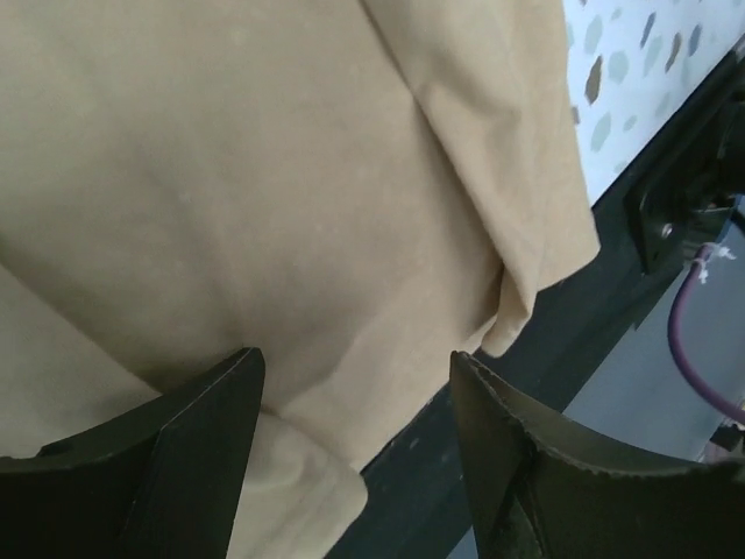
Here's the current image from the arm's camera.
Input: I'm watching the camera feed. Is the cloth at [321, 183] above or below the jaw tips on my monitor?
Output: above
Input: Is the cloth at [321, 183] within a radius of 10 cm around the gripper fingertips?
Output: yes
